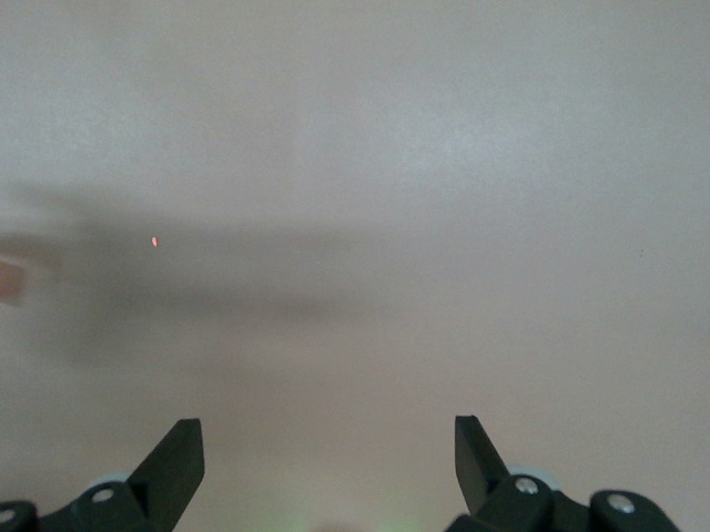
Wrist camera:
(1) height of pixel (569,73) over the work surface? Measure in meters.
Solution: 0.000
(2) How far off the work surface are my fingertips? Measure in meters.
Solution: 0.435
